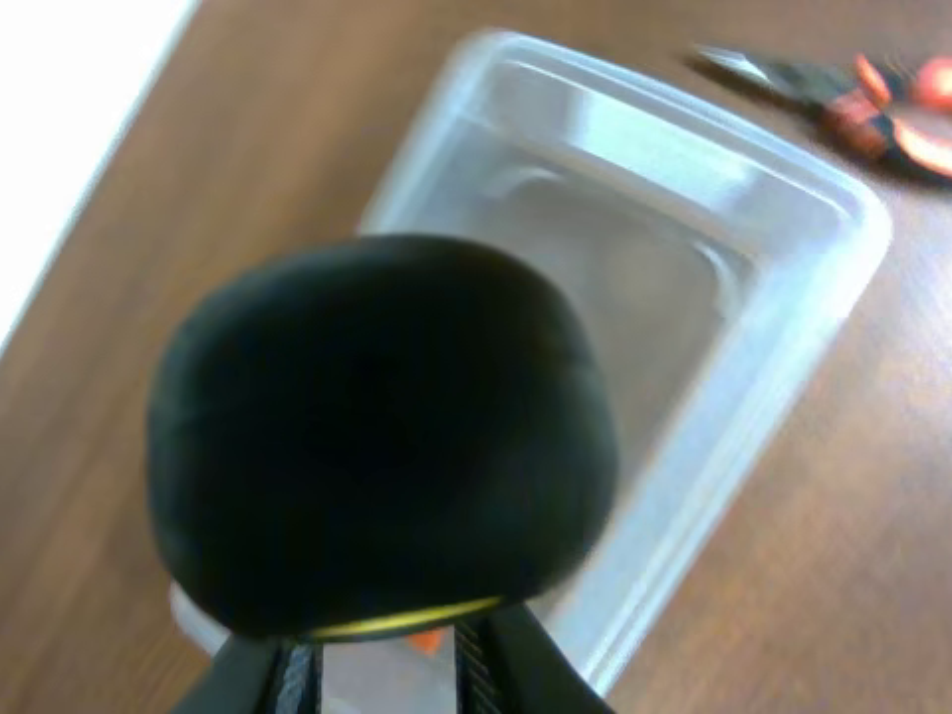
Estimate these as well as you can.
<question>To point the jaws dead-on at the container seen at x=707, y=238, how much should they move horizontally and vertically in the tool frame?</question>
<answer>right by 17.3 centimetres and down by 2.4 centimetres</answer>
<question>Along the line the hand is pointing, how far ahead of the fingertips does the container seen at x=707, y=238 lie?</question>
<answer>approx. 27.7 centimetres</answer>
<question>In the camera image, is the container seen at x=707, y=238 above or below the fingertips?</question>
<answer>above</answer>
